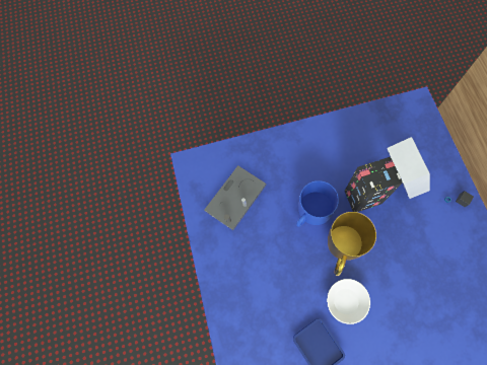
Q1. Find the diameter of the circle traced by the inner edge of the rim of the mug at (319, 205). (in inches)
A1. roughly 3.2 inches

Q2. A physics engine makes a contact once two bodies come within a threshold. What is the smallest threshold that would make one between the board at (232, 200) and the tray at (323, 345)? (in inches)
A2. roughly 10.4 inches

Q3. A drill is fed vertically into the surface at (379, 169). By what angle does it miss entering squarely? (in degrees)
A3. roughly 0°

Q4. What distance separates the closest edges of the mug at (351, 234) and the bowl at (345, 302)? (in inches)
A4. roughly 0.6 inches

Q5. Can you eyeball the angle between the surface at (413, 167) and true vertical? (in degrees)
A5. roughly 67°

